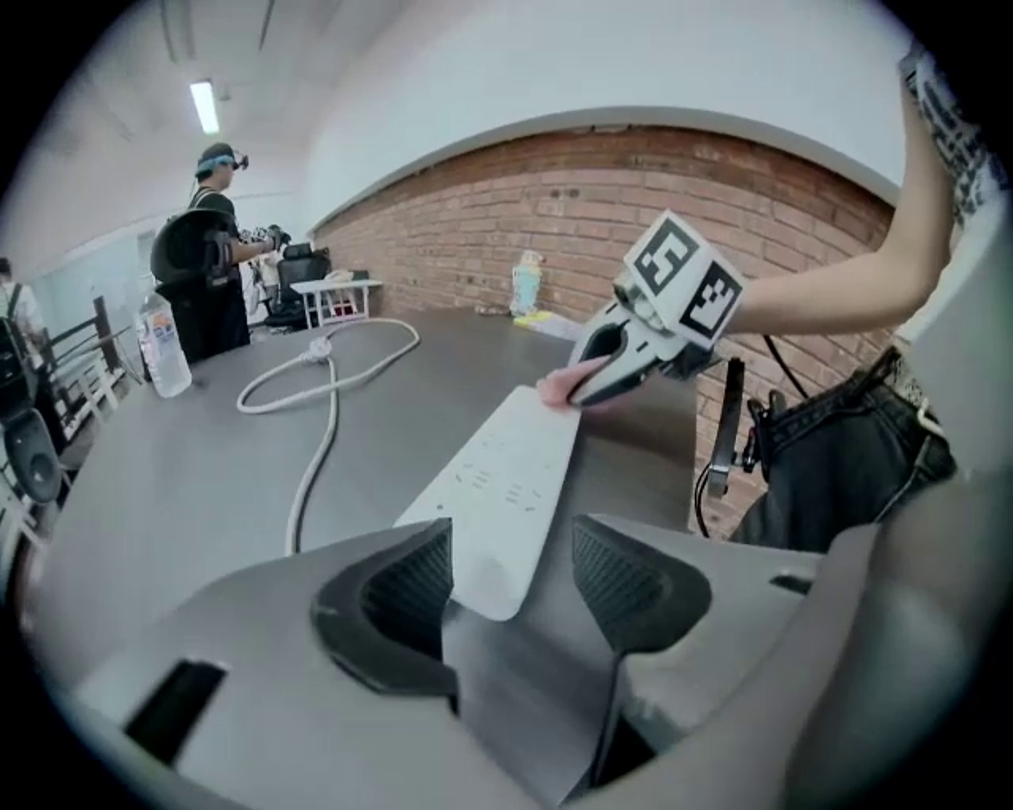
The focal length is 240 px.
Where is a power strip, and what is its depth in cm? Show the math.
Position in the image: (500, 488)
Edges: (444, 469), (550, 523)
Apparent size = √((550 − 444)² + (523 − 469)²) = 119 px
True size ≈ 8.3 cm
Distance from the camera = focal length × true size / apparent size = 240 × 8.3 / 119 = 16.7 cm
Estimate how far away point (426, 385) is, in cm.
33.7
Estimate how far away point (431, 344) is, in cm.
48.9
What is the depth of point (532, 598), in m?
0.126
